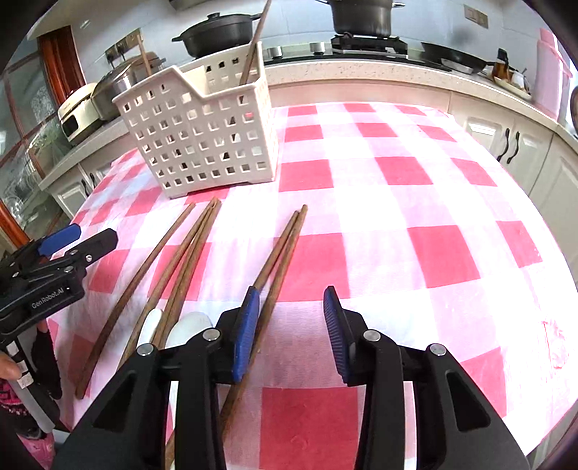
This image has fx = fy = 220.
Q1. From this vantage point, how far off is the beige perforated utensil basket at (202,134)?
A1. approx. 18.5 cm

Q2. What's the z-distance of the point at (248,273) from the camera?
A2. approx. 16.6 cm

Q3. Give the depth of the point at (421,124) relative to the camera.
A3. approx. 30.5 cm

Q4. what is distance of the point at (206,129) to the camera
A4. approx. 18.2 cm

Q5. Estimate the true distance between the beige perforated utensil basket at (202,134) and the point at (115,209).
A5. approx. 22.3 cm

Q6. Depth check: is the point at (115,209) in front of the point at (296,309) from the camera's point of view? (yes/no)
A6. no

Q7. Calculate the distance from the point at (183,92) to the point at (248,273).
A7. approx. 16.8 cm

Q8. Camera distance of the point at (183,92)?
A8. approx. 14.9 cm

